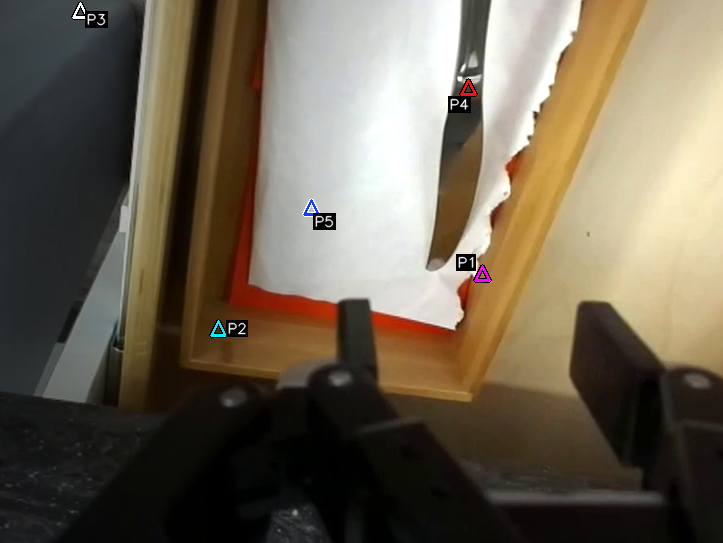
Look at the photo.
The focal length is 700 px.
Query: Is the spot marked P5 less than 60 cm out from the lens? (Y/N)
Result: Y
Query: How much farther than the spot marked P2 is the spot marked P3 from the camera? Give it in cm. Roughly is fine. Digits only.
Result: 54
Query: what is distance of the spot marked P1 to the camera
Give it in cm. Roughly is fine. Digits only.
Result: 37
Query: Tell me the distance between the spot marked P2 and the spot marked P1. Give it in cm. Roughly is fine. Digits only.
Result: 14
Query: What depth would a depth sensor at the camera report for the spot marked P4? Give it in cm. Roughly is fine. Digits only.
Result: 33
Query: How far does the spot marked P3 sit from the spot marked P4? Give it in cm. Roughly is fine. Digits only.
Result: 75
